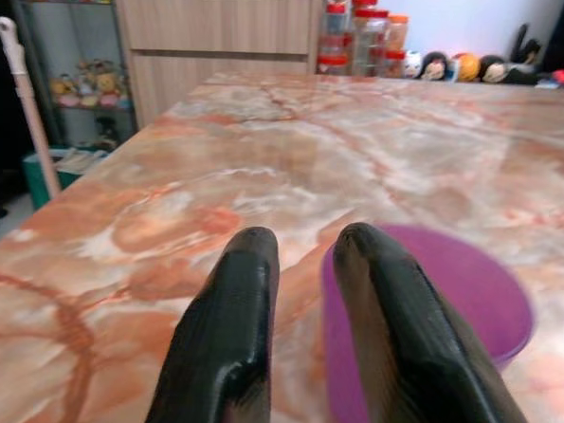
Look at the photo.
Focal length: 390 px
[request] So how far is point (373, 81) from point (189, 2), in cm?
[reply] That's roughly 62.7 cm.
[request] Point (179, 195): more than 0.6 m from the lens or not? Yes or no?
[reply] No
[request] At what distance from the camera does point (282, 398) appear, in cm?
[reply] I'd estimate 19.4 cm.
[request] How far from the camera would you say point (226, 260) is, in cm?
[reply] That's 8.3 cm.
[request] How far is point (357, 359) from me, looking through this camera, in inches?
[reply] It's about 3.3 in away.
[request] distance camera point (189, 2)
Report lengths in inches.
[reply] Maybe 44.0 in.
